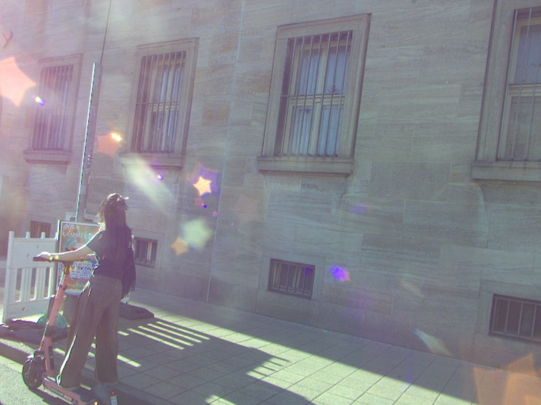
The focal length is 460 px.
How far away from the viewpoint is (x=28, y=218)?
1099cm

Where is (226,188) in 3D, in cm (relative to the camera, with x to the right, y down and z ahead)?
(-81, -24, 836)

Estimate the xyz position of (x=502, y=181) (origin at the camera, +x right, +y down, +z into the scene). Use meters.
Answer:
(3.00, -0.25, 6.18)

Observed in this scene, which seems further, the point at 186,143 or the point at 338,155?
the point at 186,143

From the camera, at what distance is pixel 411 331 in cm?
649

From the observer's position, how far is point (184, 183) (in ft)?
28.9

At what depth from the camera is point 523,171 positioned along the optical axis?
6.05 m

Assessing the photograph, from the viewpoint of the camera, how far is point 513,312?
6.12 meters

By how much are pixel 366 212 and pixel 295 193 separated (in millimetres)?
1230

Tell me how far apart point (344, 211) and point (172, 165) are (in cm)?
354

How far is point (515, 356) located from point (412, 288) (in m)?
1.48

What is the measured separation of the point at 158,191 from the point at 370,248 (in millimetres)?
4391

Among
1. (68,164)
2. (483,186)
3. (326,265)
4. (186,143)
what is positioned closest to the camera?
(483,186)

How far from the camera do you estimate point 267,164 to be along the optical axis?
785 centimetres

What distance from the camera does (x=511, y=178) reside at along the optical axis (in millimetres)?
6117

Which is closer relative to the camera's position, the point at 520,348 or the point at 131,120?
the point at 520,348

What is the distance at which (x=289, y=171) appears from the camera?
7.65m

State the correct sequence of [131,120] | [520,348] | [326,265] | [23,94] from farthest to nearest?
[23,94] > [131,120] > [326,265] > [520,348]

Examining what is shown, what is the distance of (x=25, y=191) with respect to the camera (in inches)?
440

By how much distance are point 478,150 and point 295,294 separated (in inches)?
134

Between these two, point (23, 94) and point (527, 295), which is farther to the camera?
point (23, 94)

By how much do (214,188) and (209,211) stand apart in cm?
41

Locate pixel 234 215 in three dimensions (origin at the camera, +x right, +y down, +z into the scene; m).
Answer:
(-0.65, 0.23, 8.17)
